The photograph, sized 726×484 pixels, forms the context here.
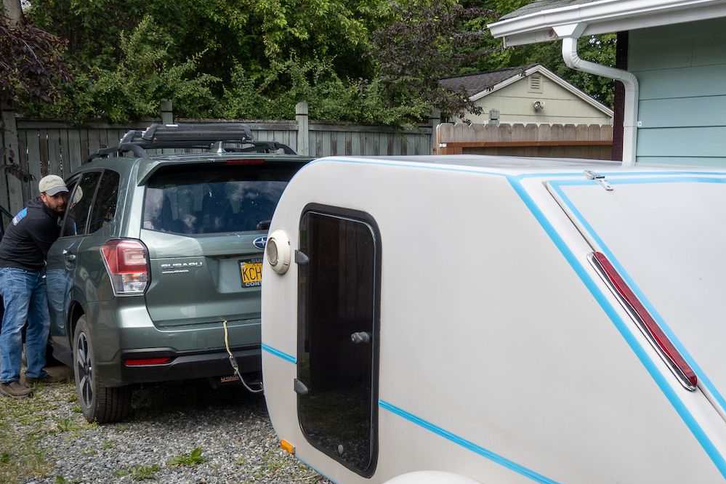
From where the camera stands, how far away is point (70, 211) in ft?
24.6

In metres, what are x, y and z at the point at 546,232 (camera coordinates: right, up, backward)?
(0.60, 0.03, -2.84)

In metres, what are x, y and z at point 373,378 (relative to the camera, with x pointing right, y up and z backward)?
(0.05, -0.60, -3.80)

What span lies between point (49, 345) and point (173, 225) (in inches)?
107

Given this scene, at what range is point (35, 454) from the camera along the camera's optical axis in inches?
236

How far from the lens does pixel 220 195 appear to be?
20.8 ft

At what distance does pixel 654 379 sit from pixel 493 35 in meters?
5.71

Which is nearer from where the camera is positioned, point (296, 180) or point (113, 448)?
point (296, 180)

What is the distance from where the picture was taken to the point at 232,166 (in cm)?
639

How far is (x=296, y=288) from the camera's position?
14.5 ft

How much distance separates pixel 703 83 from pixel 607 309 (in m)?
4.58

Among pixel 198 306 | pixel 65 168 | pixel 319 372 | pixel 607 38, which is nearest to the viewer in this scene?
pixel 319 372

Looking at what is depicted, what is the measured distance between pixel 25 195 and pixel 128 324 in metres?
7.27

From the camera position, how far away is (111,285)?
6.02 m

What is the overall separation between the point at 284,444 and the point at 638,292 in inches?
101

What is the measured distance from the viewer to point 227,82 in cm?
1854

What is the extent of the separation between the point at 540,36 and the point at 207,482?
440cm

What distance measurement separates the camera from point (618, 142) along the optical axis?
24.1 feet

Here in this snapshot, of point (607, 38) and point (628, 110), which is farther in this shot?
point (607, 38)

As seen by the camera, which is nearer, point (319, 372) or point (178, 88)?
point (319, 372)

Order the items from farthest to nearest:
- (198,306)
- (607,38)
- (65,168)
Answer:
(607,38) → (65,168) → (198,306)

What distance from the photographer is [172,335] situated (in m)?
6.01

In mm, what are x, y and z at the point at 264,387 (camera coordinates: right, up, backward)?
(-565, -842, -5019)
